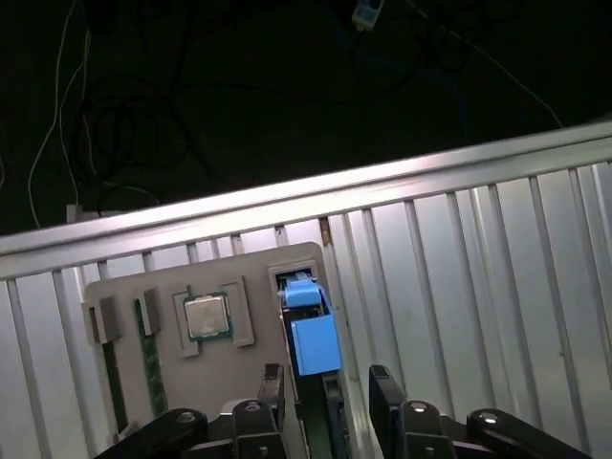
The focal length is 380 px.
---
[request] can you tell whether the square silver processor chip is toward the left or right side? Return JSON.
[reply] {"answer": "left"}
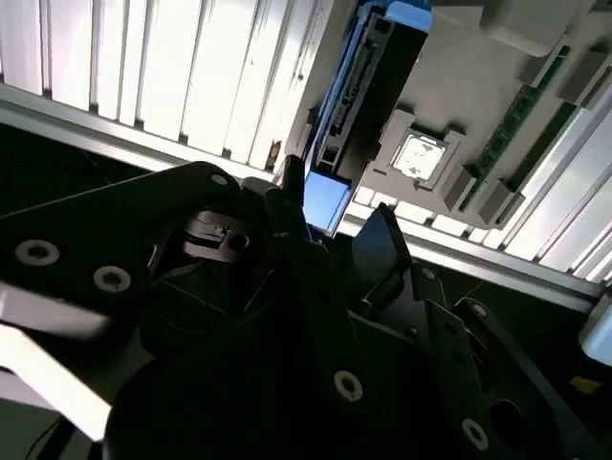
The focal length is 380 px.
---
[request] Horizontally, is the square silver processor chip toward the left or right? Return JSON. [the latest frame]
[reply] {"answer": "right"}
